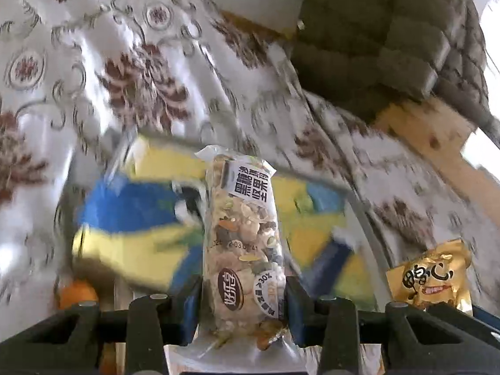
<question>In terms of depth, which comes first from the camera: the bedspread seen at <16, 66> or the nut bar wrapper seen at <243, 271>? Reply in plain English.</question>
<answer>Looking at the bedspread seen at <16, 66> and the nut bar wrapper seen at <243, 271>, what sits nearer the lens is the nut bar wrapper.</answer>
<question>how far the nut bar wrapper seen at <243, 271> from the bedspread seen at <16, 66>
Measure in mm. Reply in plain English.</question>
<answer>The bedspread seen at <16, 66> lies at a distance from the nut bar wrapper seen at <243, 271> of about 445 millimetres.</answer>
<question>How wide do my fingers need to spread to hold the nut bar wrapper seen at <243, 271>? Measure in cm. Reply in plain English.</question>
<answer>To fit around the nut bar wrapper seen at <243, 271>, the fingers should spread 3.6 centimetres.</answer>
